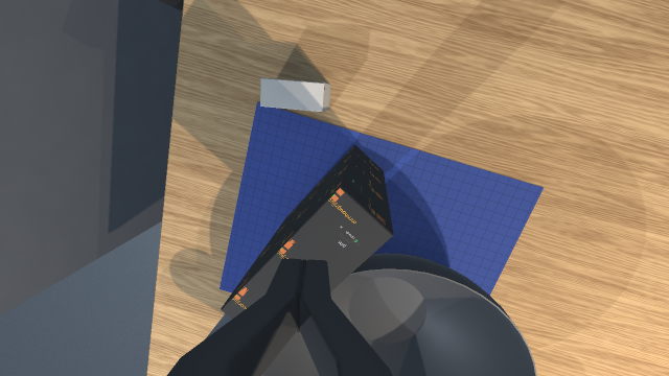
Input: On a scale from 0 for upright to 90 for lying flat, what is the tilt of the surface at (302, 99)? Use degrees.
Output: Roughly 90°
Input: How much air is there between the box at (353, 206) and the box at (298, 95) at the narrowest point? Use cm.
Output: Roughly 4.8cm
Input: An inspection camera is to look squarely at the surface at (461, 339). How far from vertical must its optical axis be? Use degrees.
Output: Roughly 43°
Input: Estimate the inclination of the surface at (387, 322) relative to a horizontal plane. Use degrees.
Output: Roughly 0°
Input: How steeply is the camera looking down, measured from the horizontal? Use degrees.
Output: Roughly 73°
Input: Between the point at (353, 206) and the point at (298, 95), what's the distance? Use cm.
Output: Roughly 16.1cm
